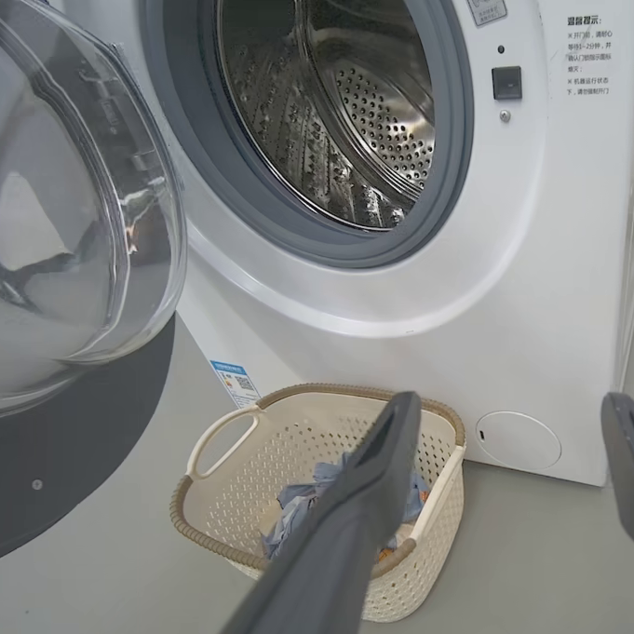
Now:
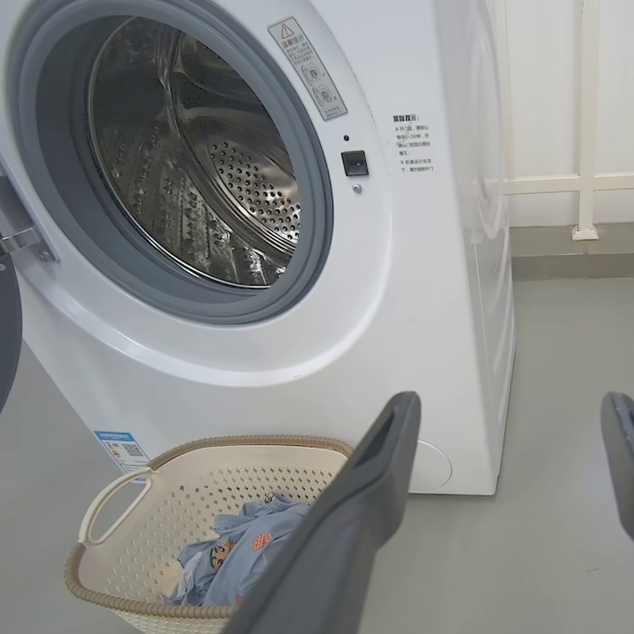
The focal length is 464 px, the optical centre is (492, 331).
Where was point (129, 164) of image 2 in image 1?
[256, 86]
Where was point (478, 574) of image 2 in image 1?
[584, 572]
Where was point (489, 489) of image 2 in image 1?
[599, 479]
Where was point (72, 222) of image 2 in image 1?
[197, 146]
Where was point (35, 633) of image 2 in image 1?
[147, 548]
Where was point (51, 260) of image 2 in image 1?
[178, 185]
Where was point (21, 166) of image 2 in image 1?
[149, 81]
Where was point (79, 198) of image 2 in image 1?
[205, 120]
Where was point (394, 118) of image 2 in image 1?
[569, 21]
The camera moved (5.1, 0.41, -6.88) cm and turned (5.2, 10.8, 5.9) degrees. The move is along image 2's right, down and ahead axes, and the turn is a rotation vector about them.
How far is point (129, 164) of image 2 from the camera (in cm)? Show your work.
Same point in image 1: (256, 86)
Lens distortion: too large to triangulate
Depth by eye ≈ 51.7 cm
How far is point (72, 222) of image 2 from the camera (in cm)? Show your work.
Same point in image 1: (197, 146)
Lens distortion: too large to triangulate
Depth by eye ≈ 46.3 cm
